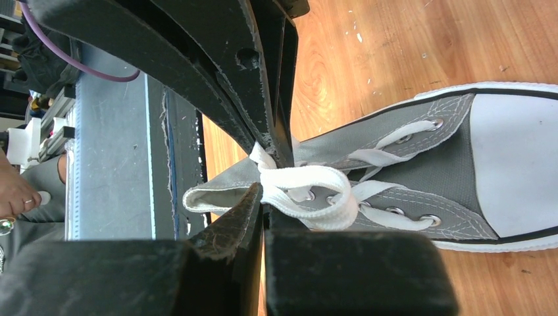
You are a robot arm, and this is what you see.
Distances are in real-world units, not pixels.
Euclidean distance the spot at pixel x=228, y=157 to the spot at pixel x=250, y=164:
0.085 m
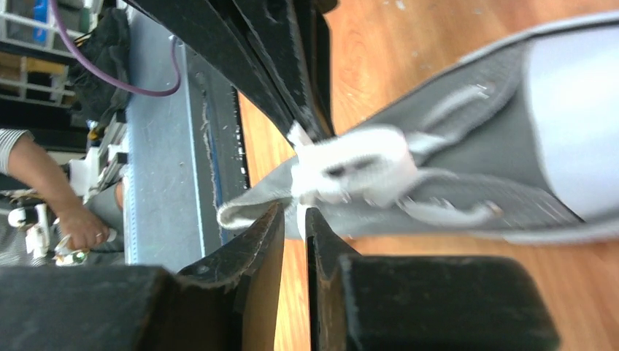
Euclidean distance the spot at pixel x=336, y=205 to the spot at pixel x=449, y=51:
0.114 m
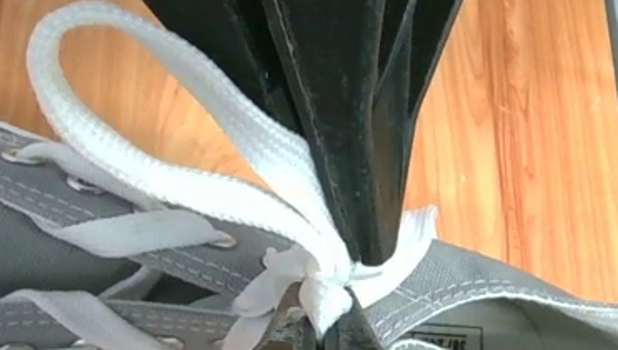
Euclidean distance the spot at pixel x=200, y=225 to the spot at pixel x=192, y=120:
0.083 m
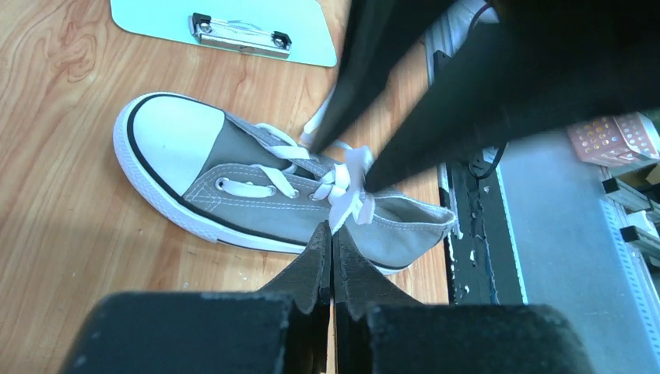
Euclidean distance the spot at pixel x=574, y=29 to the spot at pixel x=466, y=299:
0.331 m
